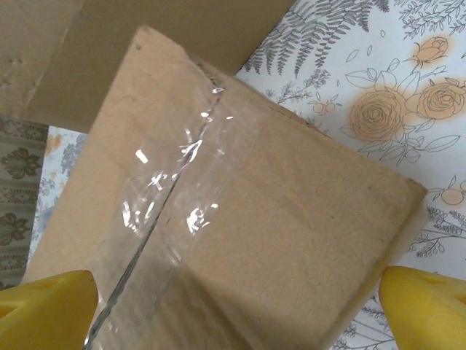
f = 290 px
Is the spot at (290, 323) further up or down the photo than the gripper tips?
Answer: In the photo, the spot at (290, 323) appears further down.
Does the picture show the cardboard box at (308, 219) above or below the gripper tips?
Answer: The cardboard box at (308, 219) appears above the gripper tips in the picture.
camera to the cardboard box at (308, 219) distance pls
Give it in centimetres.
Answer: Roughly 8.2 centimetres from the viewpoint.
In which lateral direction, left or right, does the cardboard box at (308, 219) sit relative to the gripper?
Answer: Easy: right.
